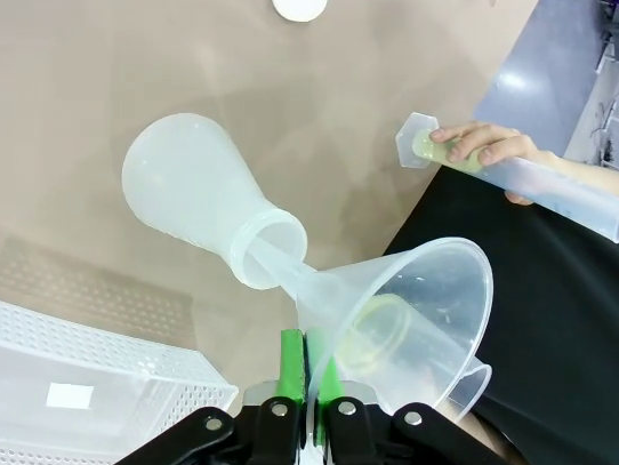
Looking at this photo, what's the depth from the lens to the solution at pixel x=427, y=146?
Looks like 0.431 metres.

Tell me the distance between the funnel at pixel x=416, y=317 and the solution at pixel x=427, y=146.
~0.296 metres

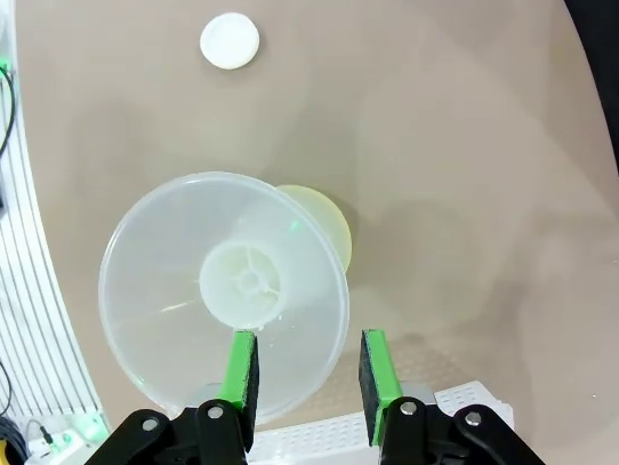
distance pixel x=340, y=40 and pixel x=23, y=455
I'd say 0.875 metres.

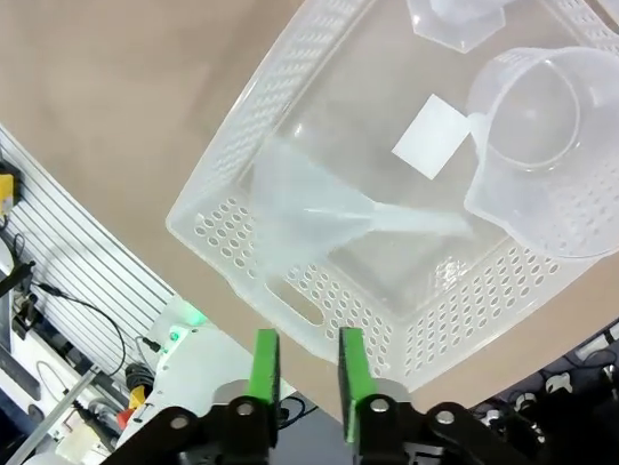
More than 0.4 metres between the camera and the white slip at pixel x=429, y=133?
No.

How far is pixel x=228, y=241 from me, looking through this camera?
It's 0.296 metres away.

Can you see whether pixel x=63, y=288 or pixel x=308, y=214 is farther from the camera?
Pixel x=63, y=288 is more distant.

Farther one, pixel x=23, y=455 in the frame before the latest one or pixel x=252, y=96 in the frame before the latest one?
It's pixel x=23, y=455 in the frame before the latest one.

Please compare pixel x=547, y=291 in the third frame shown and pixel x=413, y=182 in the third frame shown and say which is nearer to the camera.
Pretty sure it's pixel x=547, y=291 in the third frame shown.

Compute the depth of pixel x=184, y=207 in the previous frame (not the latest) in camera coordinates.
That's 0.163 metres.

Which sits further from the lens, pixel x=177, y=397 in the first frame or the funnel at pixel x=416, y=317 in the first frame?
Pixel x=177, y=397 in the first frame is farther.

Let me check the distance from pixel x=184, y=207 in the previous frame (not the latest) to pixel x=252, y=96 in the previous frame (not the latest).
Estimated: 0.226 metres.

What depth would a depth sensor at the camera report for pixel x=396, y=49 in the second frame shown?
That's 0.340 metres.

